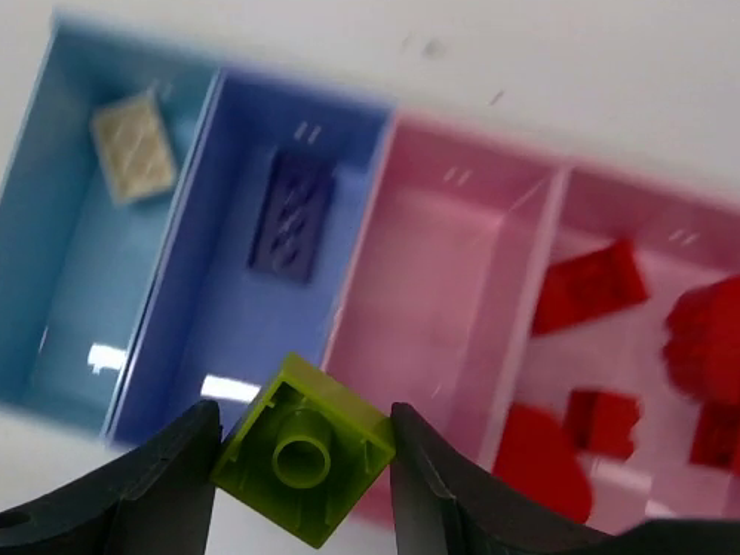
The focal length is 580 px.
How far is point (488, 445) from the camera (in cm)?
23.2
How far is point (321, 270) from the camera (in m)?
0.303
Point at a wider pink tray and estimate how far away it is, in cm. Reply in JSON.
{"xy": [472, 215], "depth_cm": 30.6}
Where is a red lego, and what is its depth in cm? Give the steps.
Pixel: (595, 285)
Endpoints: (572, 260), (593, 318)
Apparent size = √((593 − 572)² + (318 − 260)²) = 62 px
True size ≈ 3.0 cm
Distance from the camera = focal length × true size / apparent size = 580 × 3.0 / 62 = 28.1 cm
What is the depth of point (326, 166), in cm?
30.0
